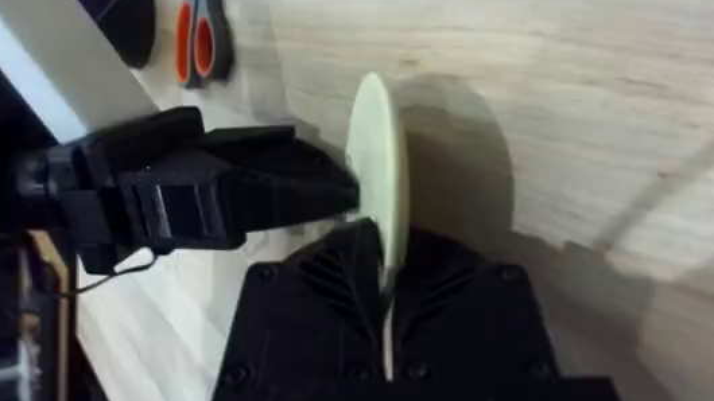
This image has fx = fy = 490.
Question: Say whether point x=301, y=199 is located less than 9.3cm from the camera that shot this.
Answer: nope

Question: what depth is point x=18, y=120 at
Answer: around 27.0cm

Question: Which one's nearer, point x=477, y=41 or point x=38, y=363?
Answer: point x=477, y=41

Question: What depth would a depth sensor at the camera report for point x=51, y=26?
Answer: around 25.2cm

Question: Compute the depth of point x=183, y=242 in camera coordinates.
Answer: around 22.8cm

Question: depth of point x=672, y=295
Answer: around 15.1cm

